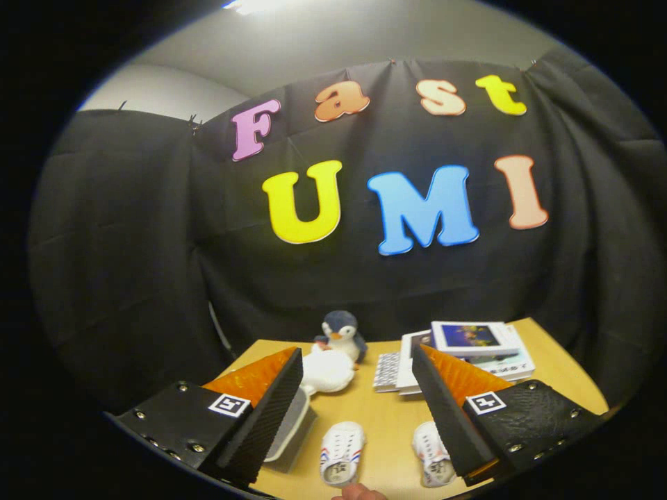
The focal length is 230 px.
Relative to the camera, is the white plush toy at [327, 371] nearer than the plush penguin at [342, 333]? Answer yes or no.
yes
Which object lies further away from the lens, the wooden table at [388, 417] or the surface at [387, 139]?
the surface at [387, 139]
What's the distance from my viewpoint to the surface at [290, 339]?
about 37.6 inches
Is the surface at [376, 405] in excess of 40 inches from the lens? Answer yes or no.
no
